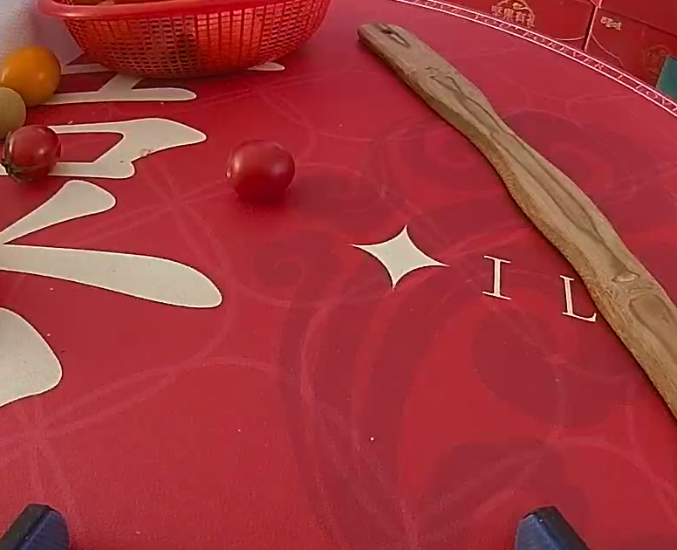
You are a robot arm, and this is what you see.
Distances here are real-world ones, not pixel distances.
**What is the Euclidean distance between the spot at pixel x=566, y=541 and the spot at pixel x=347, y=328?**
About 0.082 metres.

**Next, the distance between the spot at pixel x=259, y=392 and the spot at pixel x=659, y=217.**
About 0.188 metres.

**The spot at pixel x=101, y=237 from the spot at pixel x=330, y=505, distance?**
About 0.116 metres.

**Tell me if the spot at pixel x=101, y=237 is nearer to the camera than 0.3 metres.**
Yep.

